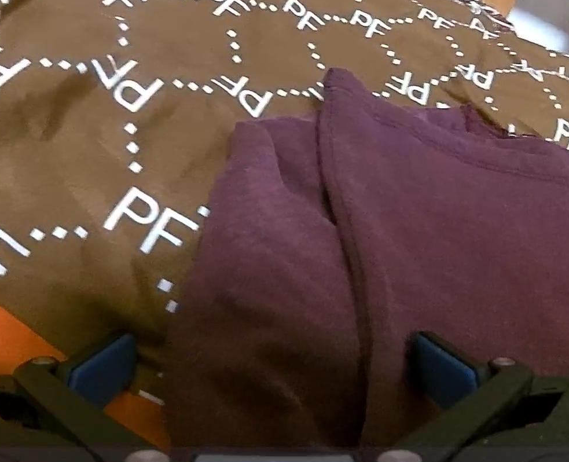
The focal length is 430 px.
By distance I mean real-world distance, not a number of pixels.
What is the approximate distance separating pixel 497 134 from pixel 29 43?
31.0 cm

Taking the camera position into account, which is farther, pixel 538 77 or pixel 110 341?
pixel 538 77

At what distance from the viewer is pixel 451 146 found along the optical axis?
24.8 cm

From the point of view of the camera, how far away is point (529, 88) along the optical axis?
0.322 m

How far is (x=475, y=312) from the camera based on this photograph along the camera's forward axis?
7.38 inches

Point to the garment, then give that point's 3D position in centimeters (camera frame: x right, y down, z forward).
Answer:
[472,248], at (9.7, 0.9, 20.8)

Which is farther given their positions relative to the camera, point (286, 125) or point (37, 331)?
point (286, 125)

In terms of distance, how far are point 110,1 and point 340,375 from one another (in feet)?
0.732

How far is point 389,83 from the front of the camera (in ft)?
1.019

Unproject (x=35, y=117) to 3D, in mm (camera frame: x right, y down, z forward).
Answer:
(-100, -46, 147)

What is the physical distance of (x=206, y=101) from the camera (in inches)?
8.61

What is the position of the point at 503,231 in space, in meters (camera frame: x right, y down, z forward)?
(0.123, 0.000, 0.218)

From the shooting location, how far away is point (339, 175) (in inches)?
8.37

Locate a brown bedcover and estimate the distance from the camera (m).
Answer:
(67, 91), 0.160 m

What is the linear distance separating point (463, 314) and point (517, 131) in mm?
194

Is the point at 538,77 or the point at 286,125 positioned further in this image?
the point at 538,77

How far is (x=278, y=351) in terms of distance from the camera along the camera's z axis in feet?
0.447

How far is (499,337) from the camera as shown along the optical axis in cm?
18.3

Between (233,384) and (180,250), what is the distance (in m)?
0.064
